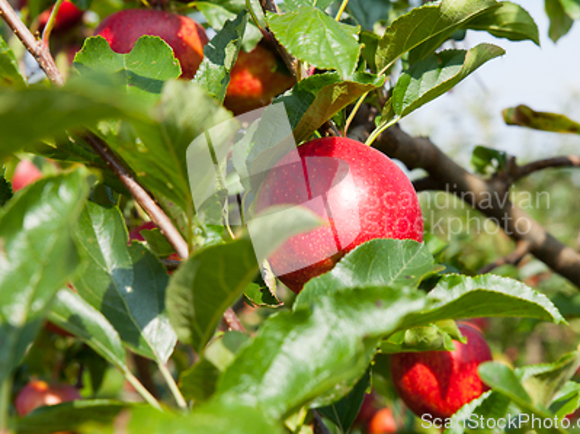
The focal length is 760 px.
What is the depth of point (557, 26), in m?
0.606
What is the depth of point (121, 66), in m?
0.294
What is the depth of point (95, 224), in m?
0.280
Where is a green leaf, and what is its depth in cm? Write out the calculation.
Pixel: (316, 349)
Endpoints: (224, 401), (420, 292)
Span in pixels = √((420 - 224)² + (401 - 292)²) = 224 px
True span ≈ 6.8 cm
Depth = focal length × true span / span in pixels = 760 × 6.8 / 224 = 23.1 cm
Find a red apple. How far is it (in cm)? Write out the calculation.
Pixel: (339, 203)
Endpoints: (268, 259), (406, 176)
Span in pixels = √((406 - 268)² + (259 - 176)²) = 161 px
True span ≈ 6.8 cm
Depth = focal length × true span / span in pixels = 760 × 6.8 / 161 = 32.1 cm
